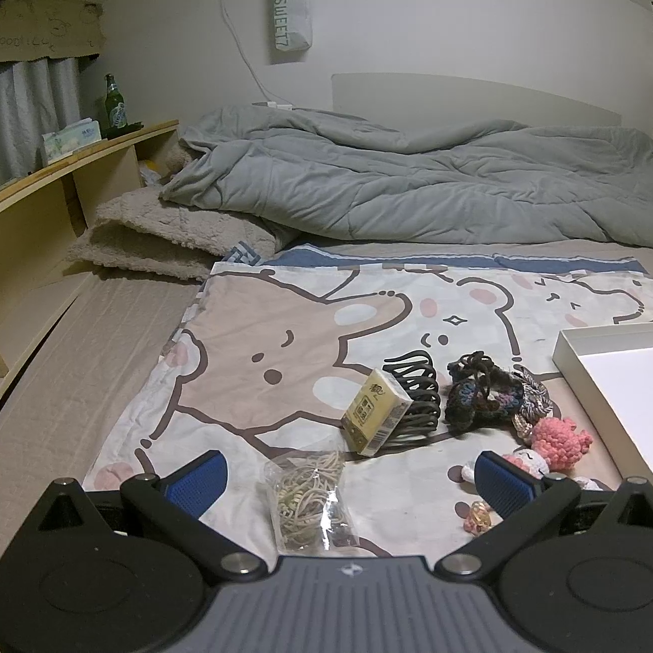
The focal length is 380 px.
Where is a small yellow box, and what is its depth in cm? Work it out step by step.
Pixel: (377, 412)
Endpoints: (350, 451), (396, 380)
Span in the image = √((396 - 350)² + (451 - 380)²) = 85 px
Physical span ≈ 8.8 cm
Depth = focal length · physical span / span in the image = 380 · 8.8 / 85 = 39.3 cm
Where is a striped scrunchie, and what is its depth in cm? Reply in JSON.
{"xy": [533, 396], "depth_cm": 38.4}
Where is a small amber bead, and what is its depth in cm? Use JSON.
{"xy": [476, 515], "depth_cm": 30.3}
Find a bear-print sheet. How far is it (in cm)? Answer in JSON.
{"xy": [301, 322], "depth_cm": 57.5}
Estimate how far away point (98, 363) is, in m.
0.515
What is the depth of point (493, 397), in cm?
38.6
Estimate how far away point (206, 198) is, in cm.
67.5
